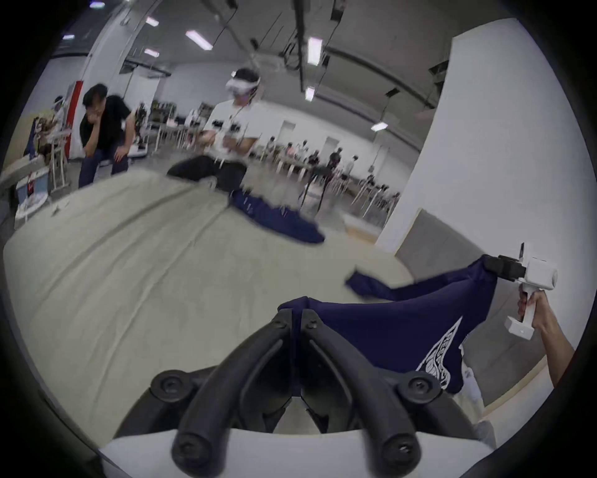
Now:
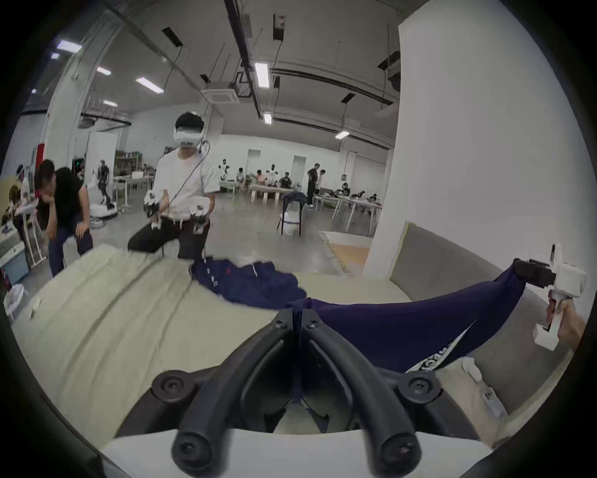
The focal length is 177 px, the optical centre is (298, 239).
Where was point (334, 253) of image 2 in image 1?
[347, 232]
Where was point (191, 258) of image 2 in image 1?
[228, 190]
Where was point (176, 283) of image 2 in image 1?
[214, 202]
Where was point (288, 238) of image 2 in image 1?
[307, 209]
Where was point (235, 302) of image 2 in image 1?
[265, 225]
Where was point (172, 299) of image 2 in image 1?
[210, 212]
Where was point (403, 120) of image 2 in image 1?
[437, 124]
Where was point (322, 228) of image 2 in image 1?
[341, 209]
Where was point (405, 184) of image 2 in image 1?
[426, 178]
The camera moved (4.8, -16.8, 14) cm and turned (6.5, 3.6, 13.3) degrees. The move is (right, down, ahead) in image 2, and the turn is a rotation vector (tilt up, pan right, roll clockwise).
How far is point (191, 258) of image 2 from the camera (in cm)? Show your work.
Match in image 1: (228, 190)
Lens distortion: too large to triangulate
Depth by eye: about 86.7 cm
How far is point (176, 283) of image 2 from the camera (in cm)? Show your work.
Match in image 1: (214, 202)
Lens distortion: too large to triangulate
Depth by eye: about 62.0 cm
